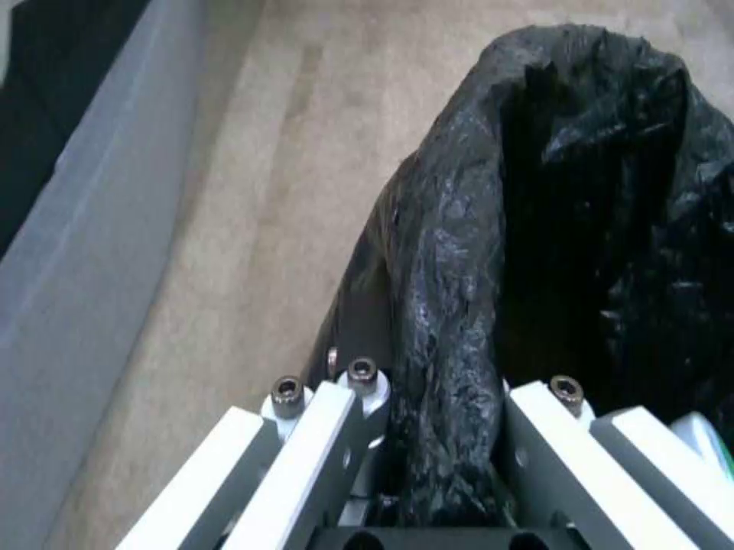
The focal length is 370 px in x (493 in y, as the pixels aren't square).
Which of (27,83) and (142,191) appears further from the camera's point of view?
(142,191)

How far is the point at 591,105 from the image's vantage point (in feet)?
0.52

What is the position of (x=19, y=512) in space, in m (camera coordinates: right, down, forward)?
(-0.346, 0.172, 0.367)

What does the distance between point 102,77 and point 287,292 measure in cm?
30.4

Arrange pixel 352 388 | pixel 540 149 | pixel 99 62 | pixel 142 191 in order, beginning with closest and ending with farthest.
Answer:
pixel 352 388 < pixel 540 149 < pixel 99 62 < pixel 142 191

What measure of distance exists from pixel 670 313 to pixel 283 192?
1.819ft

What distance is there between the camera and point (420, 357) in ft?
0.32

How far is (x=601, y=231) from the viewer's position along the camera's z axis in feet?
0.62

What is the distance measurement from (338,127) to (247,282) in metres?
0.29

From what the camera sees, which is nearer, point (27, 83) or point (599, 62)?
point (599, 62)

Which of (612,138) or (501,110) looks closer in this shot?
(501,110)

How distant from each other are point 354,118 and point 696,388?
24.86 inches

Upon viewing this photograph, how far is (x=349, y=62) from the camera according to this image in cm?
79.9

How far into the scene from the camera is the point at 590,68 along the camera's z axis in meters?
0.15

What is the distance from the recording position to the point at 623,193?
179 millimetres

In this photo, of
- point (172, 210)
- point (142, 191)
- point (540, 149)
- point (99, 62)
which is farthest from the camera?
point (172, 210)

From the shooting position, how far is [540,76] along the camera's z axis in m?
0.14

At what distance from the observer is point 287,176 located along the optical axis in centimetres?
65.3

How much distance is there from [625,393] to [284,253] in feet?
1.56

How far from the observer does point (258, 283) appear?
1.832 ft

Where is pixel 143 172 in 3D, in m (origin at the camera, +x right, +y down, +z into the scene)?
(-0.308, -0.110, 0.505)

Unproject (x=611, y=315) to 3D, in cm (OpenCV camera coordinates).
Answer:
(13.2, 1.5, 20.3)

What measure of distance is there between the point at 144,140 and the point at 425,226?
0.53 m
